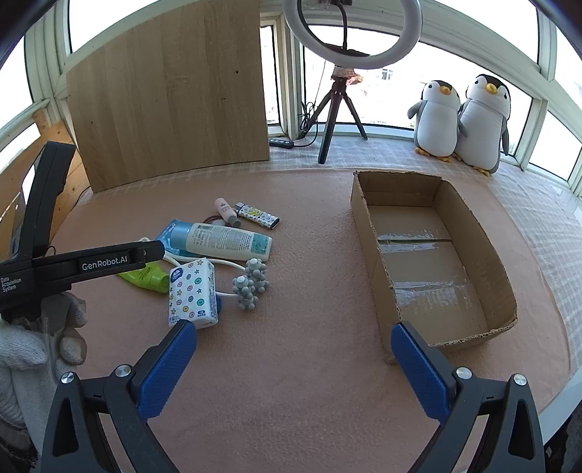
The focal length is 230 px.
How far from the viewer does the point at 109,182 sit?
1.617 feet

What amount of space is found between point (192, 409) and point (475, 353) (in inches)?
13.01

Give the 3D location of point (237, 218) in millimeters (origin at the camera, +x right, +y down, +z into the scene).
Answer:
(-79, -27, 338)

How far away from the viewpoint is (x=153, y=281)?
0.261 meters

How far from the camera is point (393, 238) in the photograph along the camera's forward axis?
31.1 centimetres

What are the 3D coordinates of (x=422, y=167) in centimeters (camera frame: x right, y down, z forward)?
(30.4, -16.6, 46.3)

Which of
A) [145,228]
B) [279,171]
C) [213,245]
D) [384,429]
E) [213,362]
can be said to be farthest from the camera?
[279,171]

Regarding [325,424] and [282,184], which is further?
[282,184]

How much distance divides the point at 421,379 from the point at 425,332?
0.620 ft

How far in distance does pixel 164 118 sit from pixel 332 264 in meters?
0.468

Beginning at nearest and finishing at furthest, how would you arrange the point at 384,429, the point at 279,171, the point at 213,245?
the point at 384,429 < the point at 213,245 < the point at 279,171

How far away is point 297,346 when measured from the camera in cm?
22.4

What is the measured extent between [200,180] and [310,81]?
35.3cm

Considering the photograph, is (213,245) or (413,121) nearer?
(213,245)

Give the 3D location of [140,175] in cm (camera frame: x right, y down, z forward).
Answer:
(-38.5, -16.5, 49.2)

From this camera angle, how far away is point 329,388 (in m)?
0.190

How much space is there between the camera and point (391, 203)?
35.6cm

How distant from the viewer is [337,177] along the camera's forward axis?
1.407 ft

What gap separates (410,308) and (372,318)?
0.049m

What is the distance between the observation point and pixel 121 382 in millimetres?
51

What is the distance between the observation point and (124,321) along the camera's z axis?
0.801ft

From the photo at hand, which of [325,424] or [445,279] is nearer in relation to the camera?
[325,424]

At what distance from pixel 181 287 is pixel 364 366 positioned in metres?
0.212
